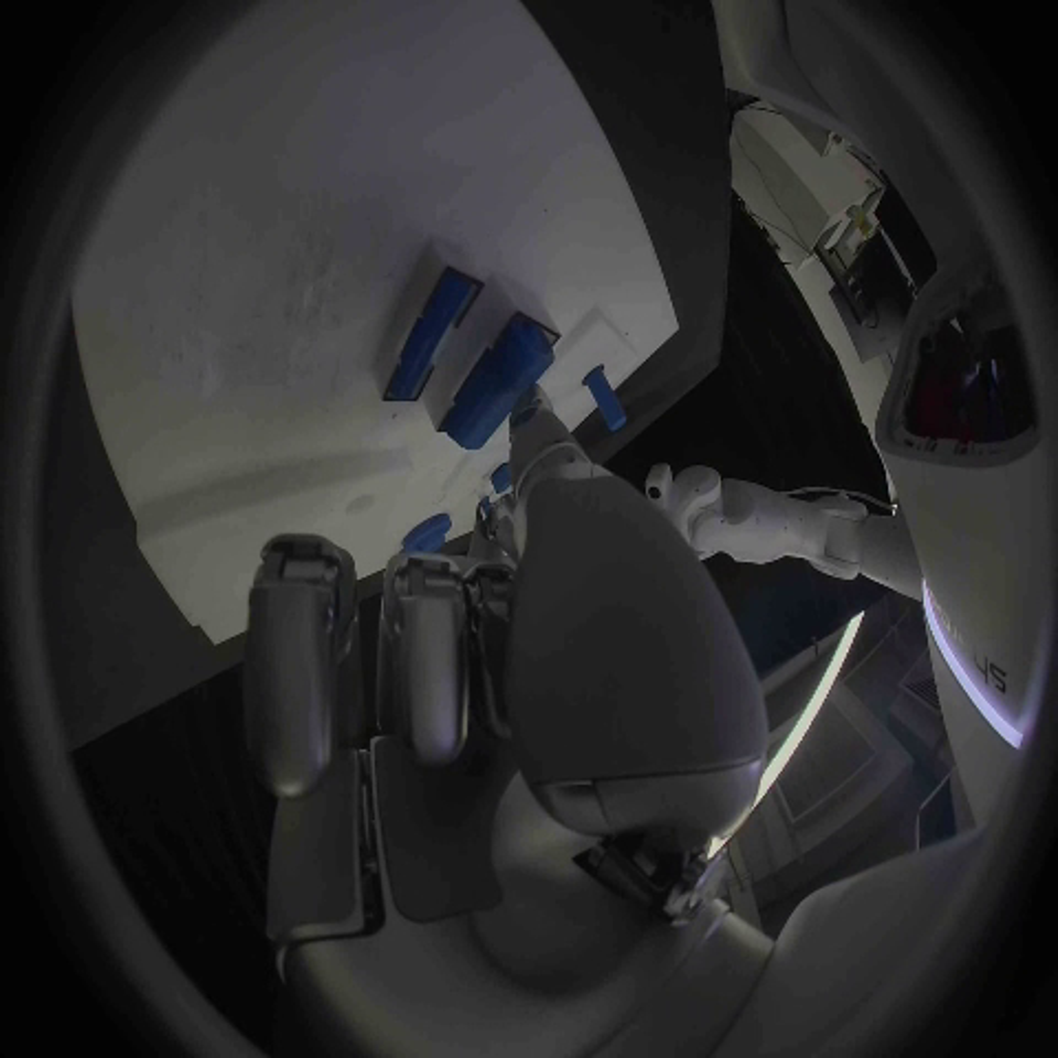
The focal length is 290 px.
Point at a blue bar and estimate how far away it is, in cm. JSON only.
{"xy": [452, 292], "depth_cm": 8.8}
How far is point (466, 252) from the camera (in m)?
0.09
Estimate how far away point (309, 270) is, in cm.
6.1
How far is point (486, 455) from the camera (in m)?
0.25
